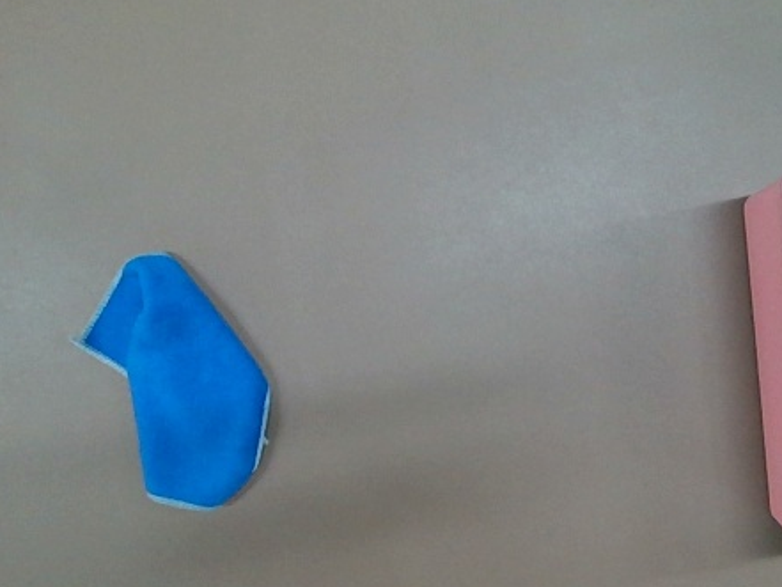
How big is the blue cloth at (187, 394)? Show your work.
True span ≈ 23.4 cm
Endpoints: (127, 262), (234, 495)
Span in the image = √((234 − 127)² + (495 − 262)²) = 256 px
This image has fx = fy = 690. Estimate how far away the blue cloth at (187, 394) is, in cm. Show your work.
Distance = focal length × true span ÷ span in the image = 690 × 23.4 ÷ 256 = 63.1 cm
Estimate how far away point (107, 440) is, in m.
0.650
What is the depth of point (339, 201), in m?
0.611
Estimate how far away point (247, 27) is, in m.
0.593
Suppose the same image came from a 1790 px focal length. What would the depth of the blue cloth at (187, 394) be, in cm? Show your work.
Distance = focal length × true span ÷ span in the image = 1790 × 23.4 ÷ 256 = 163.6 cm
